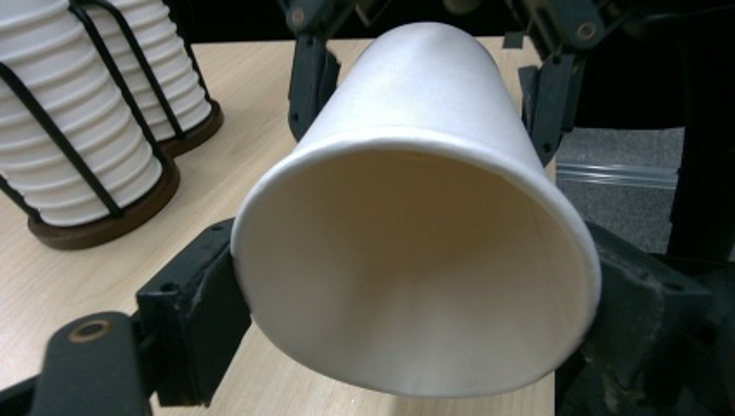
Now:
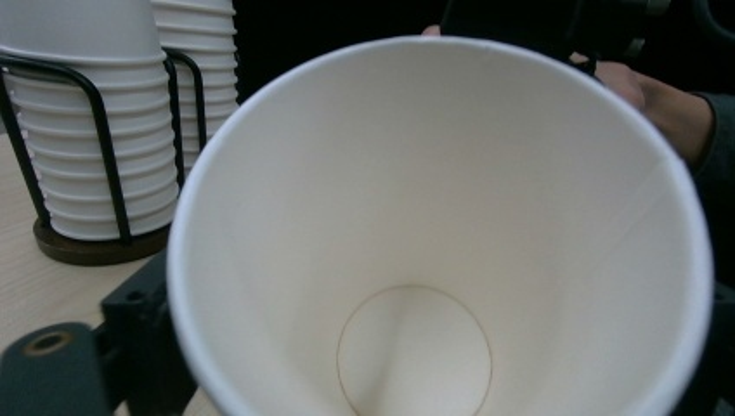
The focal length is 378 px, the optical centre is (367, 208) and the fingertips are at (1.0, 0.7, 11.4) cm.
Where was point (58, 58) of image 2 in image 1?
out of view
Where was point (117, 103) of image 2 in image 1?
[34, 73]
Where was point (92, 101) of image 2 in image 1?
[6, 79]
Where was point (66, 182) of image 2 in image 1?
[32, 173]
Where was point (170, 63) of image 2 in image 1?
[80, 10]
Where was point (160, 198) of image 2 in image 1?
[133, 162]
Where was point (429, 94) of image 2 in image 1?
out of view
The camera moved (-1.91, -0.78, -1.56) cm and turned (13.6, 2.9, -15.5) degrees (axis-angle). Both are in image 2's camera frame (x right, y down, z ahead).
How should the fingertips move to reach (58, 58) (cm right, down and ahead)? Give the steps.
Same point in image 1: out of view, so can't triangulate
Depth ≈ 21.0 cm
Right of the camera ≈ -17.4 cm
Down from the camera ≈ -8.5 cm
From the fingertips = (right, down, depth) - fingertips = (-17.4, -8.5, 21.0) - (1.0, 0.7, 11.4) = (-18.4, -9.2, 9.6) cm
Would the fingertips close on that exact spot? no
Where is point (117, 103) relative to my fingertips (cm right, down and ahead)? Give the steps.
Same point in image 1: (34, 73)
Lens distortion: small
Corrected for the turn = (34, 73) rotated by (-13.6, -2.9, 15.5) degrees = (63, 82)
Disparity in x = 63 - 117 = -54 px
Pixels from centre = 63 - 367 = -304 px
Depth = (focal length · move right - pixels from centre · move ahead) / disparity = (378 · (-1.91) - (-304) · (-1.56)) / (-54) = (-721.98 - 474.24) / (-54) = -1196.22 / (-54) = 22.2 cm
Right of the camera ≈ -14.9 cm
Down from the camera ≈ -6.3 cm
From the fingertips = (right, down, depth) - fingertips = (-14.9, -6.3, 22.2) - (1.0, 0.7, 11.4) = (-15.9, -7.0, 10.8) cm
Would the fingertips close on that exact spot? no
